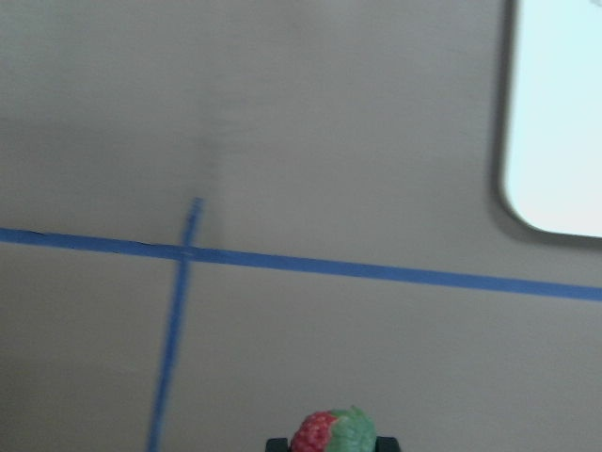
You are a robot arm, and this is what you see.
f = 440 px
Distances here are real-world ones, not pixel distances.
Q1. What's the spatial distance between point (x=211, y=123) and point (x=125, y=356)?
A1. 17.0 cm

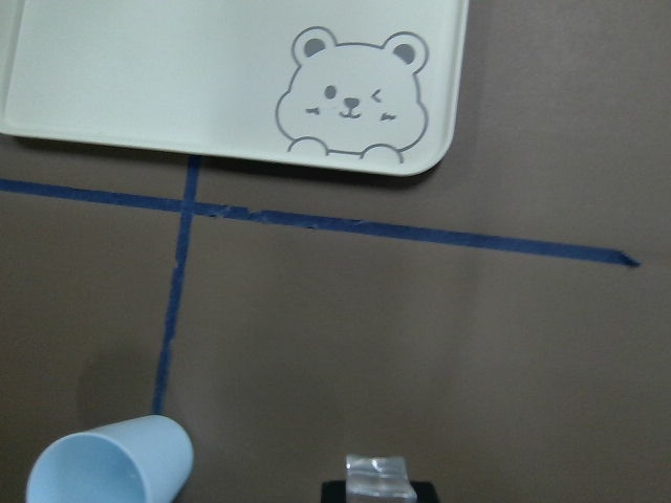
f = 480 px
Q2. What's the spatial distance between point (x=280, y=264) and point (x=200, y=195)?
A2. 8.3 cm

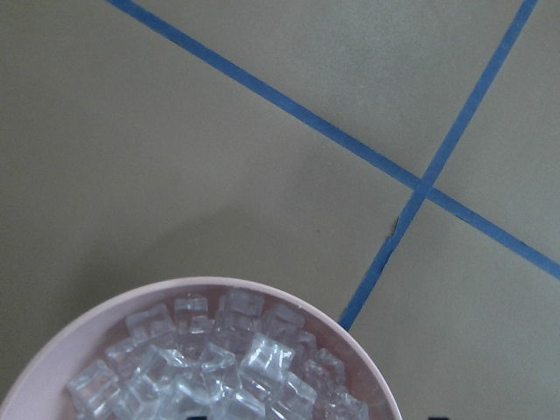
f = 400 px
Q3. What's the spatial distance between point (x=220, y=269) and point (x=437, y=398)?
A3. 18.6 cm

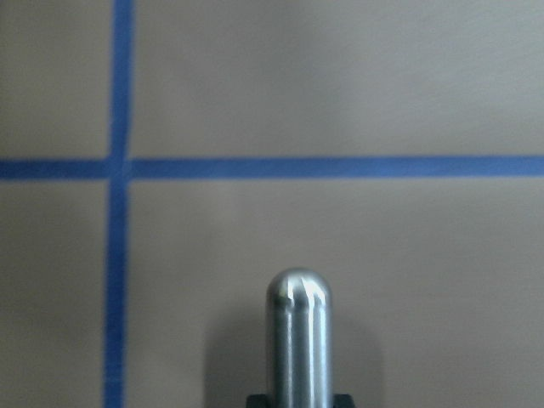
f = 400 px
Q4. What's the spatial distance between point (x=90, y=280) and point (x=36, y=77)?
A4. 9.4 cm

